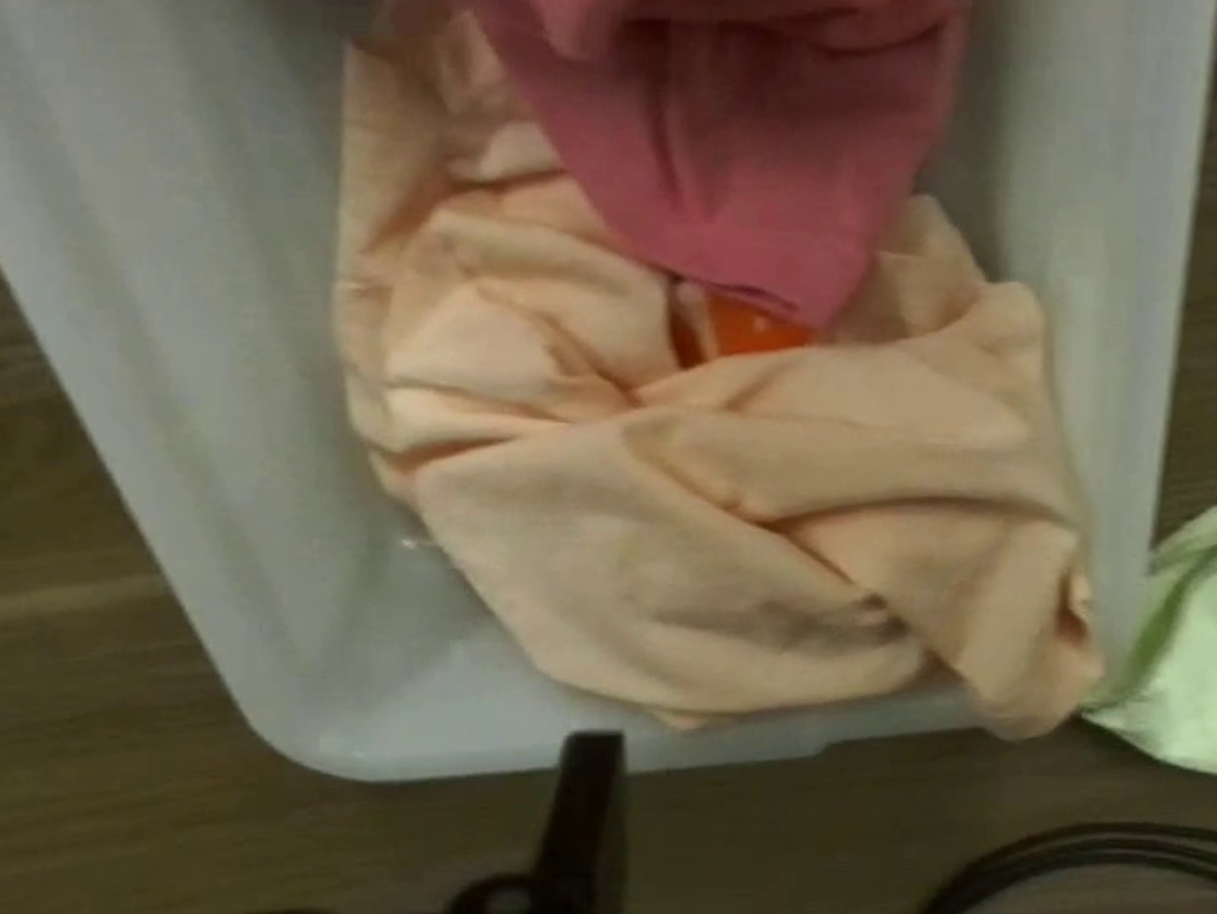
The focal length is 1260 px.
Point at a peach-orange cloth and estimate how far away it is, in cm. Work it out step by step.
Pixel: (759, 531)
Endpoints: (340, 258), (1086, 594)
Size in pixels = √((1086 - 340)² + (594 - 258)²) = 818 px
Real size ≈ 23.3 cm
Depth = focal length × real size / size in pixels = 1260 × 23.3 / 818 = 35.9 cm
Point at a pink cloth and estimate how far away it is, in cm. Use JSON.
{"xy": [735, 97], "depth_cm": 34.0}
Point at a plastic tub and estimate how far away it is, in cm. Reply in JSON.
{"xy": [126, 97], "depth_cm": 31.9}
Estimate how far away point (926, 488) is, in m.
0.331
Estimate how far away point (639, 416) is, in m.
0.341
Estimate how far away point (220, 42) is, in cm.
34.6
